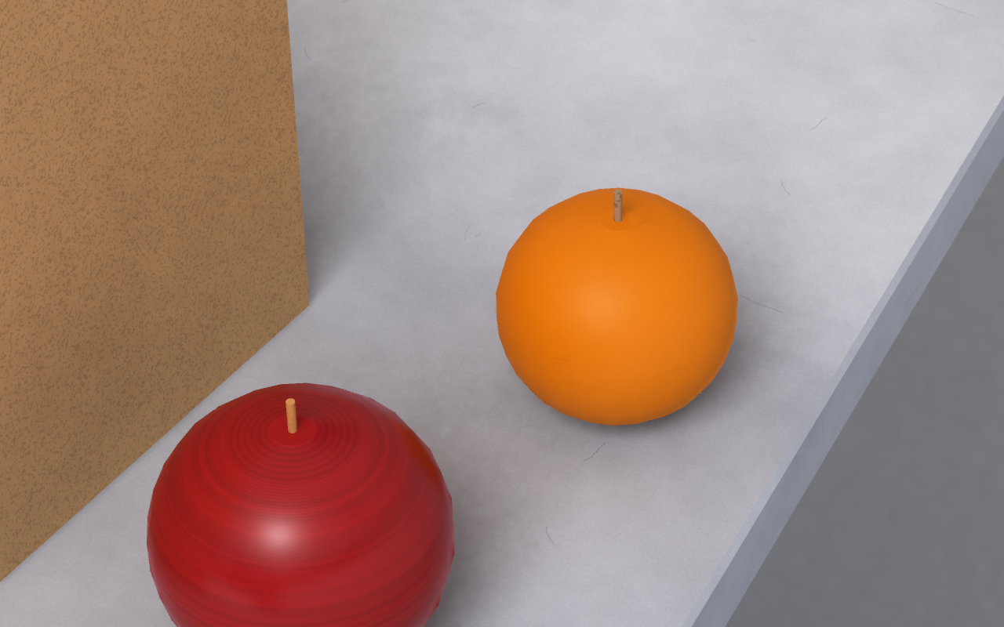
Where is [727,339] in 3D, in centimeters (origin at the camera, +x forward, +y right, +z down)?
(86.5, 6.7, 0.8)

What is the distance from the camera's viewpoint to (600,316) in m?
0.84

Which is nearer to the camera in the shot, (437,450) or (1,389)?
(1,389)

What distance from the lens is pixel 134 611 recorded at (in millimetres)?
829

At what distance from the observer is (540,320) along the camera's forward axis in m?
0.85

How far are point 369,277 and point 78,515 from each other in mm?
136

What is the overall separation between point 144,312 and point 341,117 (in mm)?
178

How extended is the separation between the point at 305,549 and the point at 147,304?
0.13 meters

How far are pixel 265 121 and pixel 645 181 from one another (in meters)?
0.16

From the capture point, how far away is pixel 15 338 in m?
0.80

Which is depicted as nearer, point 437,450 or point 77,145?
point 77,145

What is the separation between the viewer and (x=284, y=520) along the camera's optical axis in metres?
0.76

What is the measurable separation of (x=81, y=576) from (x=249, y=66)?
156mm

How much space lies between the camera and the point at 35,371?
2.674 ft

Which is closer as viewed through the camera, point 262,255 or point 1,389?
point 1,389

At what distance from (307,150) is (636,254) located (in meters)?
0.19

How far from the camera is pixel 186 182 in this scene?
84.5 centimetres

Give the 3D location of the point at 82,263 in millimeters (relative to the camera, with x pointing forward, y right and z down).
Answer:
(815, -117, -14)

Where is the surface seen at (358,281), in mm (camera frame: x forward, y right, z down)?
(940, -46, -10)

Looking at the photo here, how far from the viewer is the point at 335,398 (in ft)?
2.58

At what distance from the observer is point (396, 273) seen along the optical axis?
943 mm
